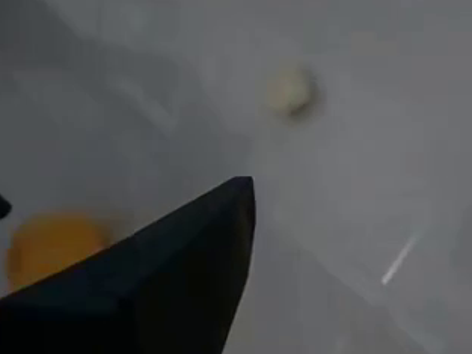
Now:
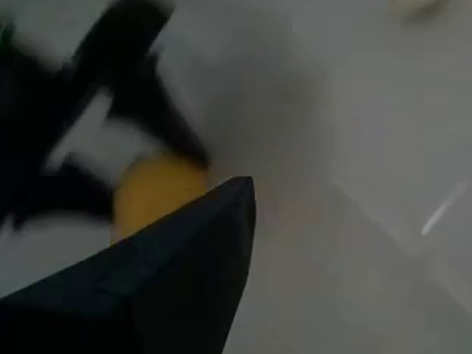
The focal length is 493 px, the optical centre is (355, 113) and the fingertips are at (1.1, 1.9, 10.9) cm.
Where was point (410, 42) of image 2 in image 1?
[289, 138]
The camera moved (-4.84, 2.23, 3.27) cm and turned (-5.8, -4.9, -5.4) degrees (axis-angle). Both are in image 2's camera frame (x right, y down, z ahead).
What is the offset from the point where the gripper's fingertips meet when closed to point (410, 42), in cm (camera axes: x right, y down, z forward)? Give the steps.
In image 1: (289, 138)
Lens distortion: small
With the camera's turn undone = (289, 138) rotated by (5.8, 4.9, 5.4) degrees = (332, 84)
Disparity in x = 332 - 410 = -78 px
Pixels from centre = 332 - 355 = -23 px
Depth = (focal length * move right - pixels from centre * move ahead) / disparity = (493 * (-4.84) - (-23) * 3.27) / (-78) = (-2386.12 - (-75.21)) / (-78) = -2310.91 / (-78) = 29.6 cm
Right of the camera = (x - centre x) * depth / focal length = (410 - 355) * 29.6 / 493 = 3.3 cm
Down from the camera = (y - centre y) * depth / focal length = (42 - 113) * 29.6 / 493 = -4.3 cm
From the fingertips = (right, down, depth) - fingertips = (3.3, -4.3, 29.6) - (1.1, 1.9, 10.9) = (2.2, -6.2, 18.7) cm
If I closed now, would that point be between the fingertips? no
